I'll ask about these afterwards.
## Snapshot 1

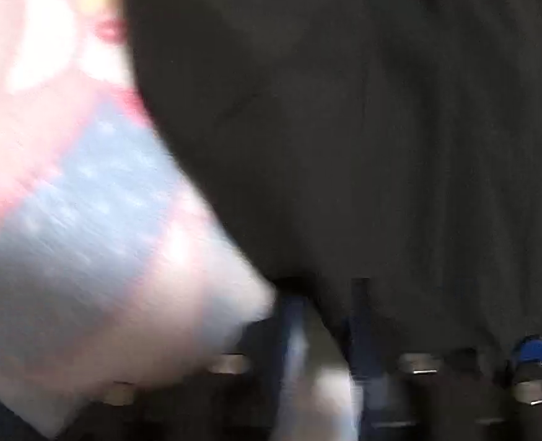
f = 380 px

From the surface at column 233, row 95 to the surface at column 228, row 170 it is 2.5 cm.
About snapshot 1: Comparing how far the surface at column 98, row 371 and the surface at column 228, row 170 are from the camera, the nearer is the surface at column 98, row 371.
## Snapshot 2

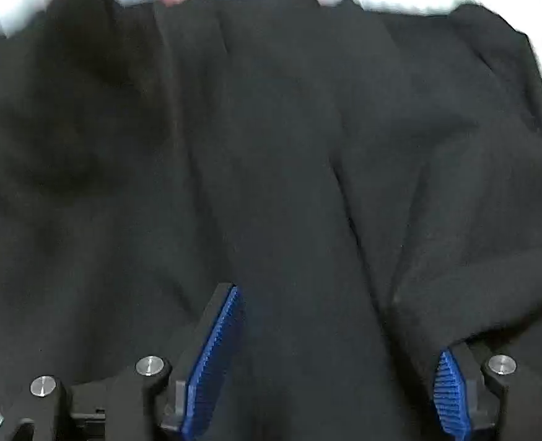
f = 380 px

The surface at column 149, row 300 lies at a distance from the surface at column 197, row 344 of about 8.2 cm.
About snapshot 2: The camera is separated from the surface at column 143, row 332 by 15.5 cm.
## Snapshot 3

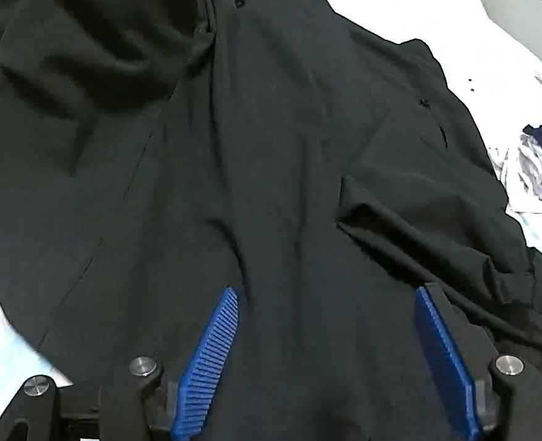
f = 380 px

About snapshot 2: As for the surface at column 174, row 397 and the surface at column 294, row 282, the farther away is the surface at column 294, row 282.
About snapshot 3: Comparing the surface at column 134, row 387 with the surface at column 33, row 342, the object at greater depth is the surface at column 33, row 342.
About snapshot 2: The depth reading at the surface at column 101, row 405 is 7.3 cm.
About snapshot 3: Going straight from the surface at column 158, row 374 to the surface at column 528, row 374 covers 8.1 cm.
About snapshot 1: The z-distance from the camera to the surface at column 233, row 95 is 12.4 cm.
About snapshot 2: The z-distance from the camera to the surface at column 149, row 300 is 16.4 cm.
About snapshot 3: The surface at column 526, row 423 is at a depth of 5.3 cm.
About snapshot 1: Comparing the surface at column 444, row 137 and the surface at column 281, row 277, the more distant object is the surface at column 444, row 137.
